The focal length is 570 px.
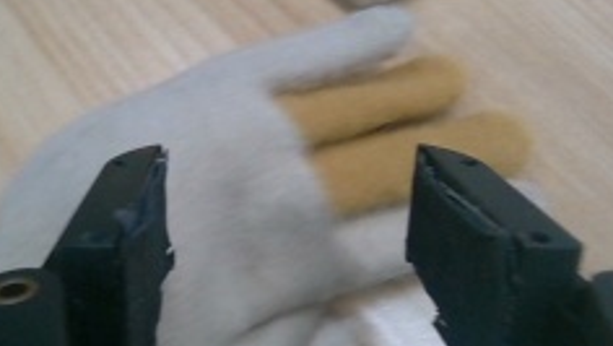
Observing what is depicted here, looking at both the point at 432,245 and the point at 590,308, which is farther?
the point at 432,245

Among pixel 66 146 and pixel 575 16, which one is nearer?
pixel 66 146

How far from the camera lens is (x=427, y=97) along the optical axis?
0.563ft

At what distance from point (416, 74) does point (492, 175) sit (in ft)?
0.282

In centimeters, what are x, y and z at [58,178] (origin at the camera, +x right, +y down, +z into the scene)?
(-7.2, 0.2, 15.6)

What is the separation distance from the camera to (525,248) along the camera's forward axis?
7.4cm

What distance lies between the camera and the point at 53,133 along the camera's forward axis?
0.171 m

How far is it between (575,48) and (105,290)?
0.174 m

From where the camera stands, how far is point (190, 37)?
191mm

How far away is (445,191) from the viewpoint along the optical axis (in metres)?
0.092

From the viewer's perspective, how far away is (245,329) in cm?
13.7

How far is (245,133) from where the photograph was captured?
153mm

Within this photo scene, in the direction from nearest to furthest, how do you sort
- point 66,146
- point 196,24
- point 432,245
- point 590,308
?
point 590,308
point 432,245
point 66,146
point 196,24

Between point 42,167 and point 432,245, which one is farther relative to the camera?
point 42,167

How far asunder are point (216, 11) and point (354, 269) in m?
0.105

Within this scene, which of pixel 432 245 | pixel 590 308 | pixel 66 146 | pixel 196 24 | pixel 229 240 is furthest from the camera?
pixel 196 24

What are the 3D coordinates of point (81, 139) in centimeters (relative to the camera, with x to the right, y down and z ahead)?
(-6.7, -1.0, 16.2)

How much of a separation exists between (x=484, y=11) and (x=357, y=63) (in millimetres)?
56

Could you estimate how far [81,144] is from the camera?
0.160 meters

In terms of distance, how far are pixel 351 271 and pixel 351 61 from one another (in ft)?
0.210

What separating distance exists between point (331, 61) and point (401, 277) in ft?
0.213

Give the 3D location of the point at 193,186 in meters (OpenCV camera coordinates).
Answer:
(-0.029, 0.003, 0.143)

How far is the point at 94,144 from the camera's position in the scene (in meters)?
0.159
